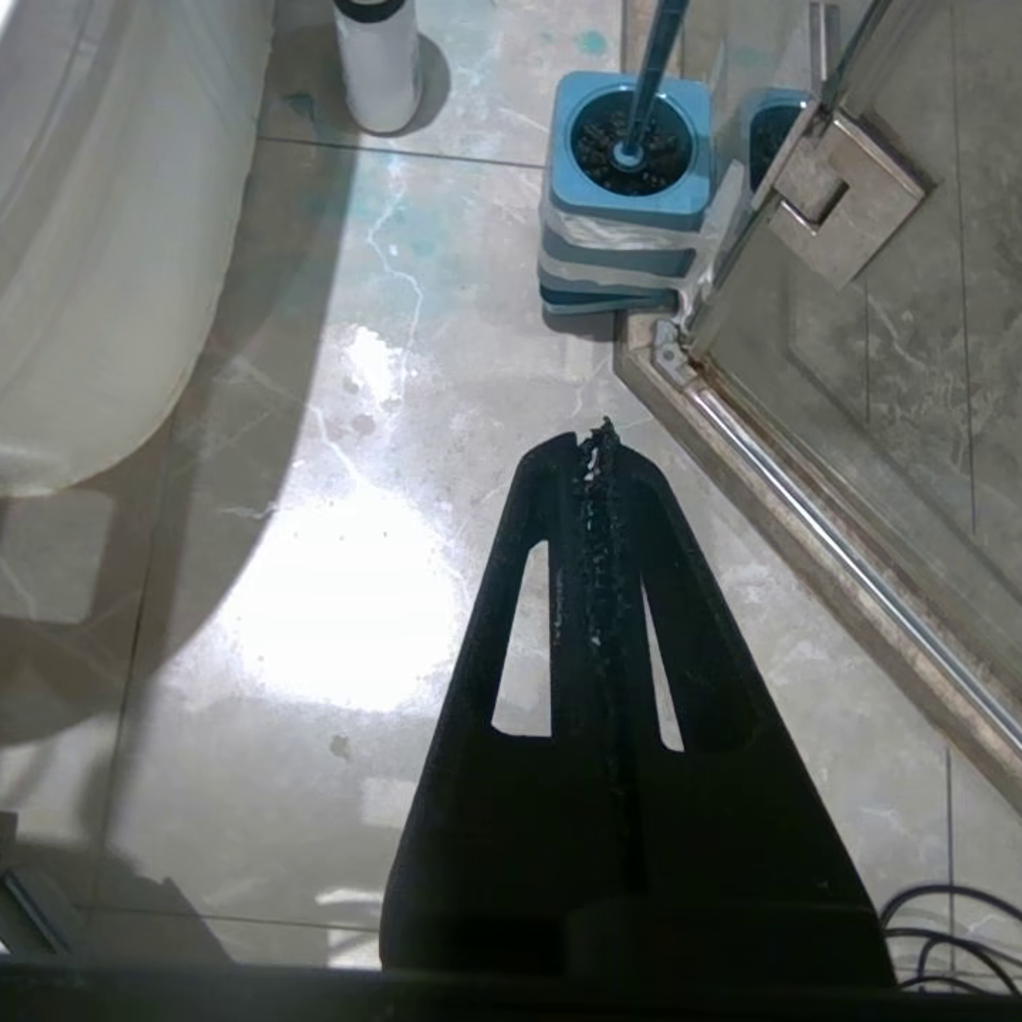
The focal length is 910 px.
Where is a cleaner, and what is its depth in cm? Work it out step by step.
Location: (376, 66)
Edge pixels: (342, 70), (419, 59)
Size in pixels = sqrt((419 - 342)**2 + (70 - 59)**2) = 78 px
True size ~ 6.0 cm
Depth = focal length * true size / size in pixels = 910 * 6.0 / 78 = 70.0 cm
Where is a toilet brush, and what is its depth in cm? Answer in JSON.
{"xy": [655, 58], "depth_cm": 49.8}
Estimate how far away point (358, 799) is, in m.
0.636
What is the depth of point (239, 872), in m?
0.618
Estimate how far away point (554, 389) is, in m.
0.726
